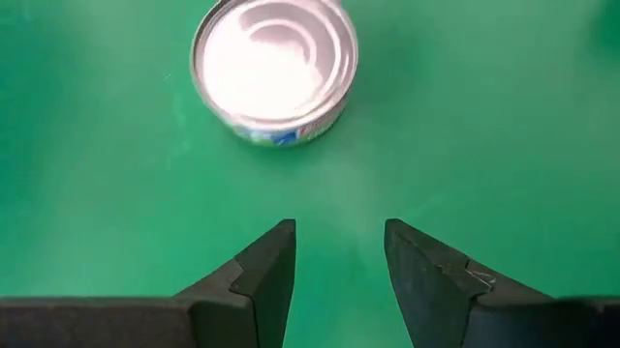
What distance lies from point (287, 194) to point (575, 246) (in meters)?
0.161

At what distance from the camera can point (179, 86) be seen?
190 millimetres

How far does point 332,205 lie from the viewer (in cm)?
17.5

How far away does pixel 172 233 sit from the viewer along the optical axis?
0.173m

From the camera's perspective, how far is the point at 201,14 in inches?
7.78

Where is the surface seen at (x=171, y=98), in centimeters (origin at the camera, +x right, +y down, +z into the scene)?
(-8.5, -4.8, 18.8)

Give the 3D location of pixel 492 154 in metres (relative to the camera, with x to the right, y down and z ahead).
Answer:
(0.103, -0.013, 0.179)

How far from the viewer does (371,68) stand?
0.190 metres

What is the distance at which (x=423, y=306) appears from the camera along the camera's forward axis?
0.076 meters

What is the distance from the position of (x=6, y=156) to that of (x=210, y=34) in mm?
146

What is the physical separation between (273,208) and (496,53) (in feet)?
0.539

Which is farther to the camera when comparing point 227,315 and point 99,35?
point 99,35

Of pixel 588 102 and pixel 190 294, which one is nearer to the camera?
pixel 190 294

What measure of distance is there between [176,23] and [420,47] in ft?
0.507

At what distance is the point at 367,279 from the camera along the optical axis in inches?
6.59

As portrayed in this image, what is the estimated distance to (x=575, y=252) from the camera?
0.169 metres
